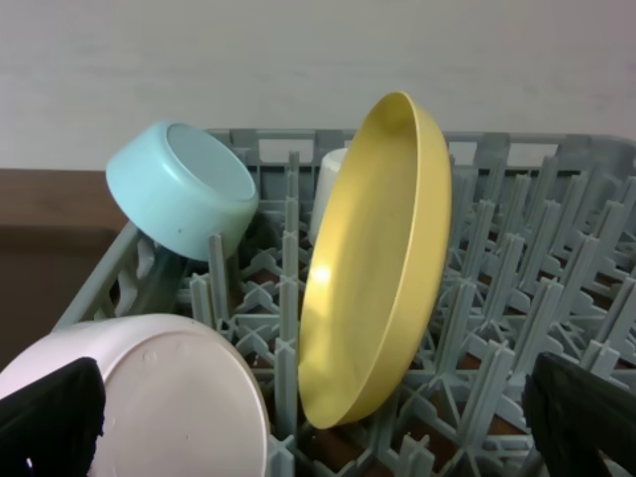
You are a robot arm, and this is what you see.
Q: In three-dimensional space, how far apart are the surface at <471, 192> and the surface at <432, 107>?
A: around 16.6 centimetres
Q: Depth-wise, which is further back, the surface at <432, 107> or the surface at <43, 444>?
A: the surface at <432, 107>
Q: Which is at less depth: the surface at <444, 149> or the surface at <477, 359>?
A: the surface at <444, 149>
